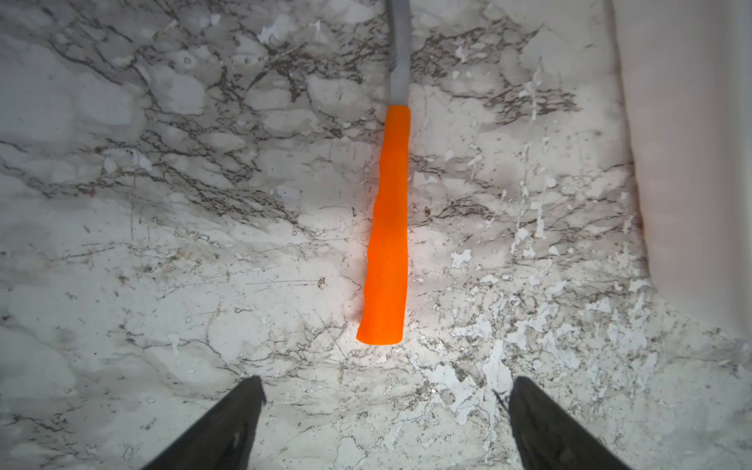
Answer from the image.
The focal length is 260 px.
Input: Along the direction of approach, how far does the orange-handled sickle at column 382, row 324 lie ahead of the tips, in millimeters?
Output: 70 mm or so.
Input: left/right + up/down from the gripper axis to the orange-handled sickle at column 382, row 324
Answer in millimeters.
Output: It's 2 mm to the right and 37 mm down in the gripper's frame.
